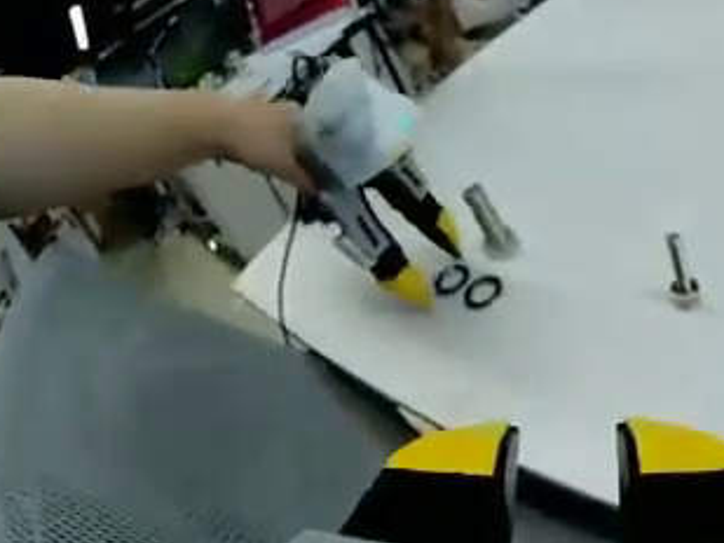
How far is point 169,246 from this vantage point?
4323mm

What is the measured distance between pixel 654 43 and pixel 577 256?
17.08 inches

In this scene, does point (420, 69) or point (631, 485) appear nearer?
point (631, 485)

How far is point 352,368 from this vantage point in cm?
43.9

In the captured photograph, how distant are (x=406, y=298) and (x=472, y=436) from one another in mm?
319

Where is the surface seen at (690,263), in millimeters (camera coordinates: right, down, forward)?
(232, -1, 299)

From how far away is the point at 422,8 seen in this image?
2.651m

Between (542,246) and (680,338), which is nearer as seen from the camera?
(680,338)

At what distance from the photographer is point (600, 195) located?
40.6 cm

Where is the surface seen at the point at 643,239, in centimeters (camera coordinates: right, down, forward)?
(21.8, -2.2, 34.2)

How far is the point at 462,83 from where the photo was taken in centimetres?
79.7

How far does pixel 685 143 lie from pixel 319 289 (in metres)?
0.416

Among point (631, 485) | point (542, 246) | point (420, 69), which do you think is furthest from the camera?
point (420, 69)

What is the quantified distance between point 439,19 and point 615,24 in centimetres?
219.9

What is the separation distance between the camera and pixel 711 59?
457 millimetres

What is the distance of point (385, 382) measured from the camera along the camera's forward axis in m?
0.402

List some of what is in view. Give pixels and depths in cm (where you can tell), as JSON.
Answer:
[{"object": "grey mesh chair", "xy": [113, 464]}, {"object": "silver washer", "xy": [483, 291], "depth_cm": 40.9}, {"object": "stud", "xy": [682, 267], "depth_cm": 26.4}]

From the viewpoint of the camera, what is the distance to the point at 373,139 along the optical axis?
31.9 centimetres
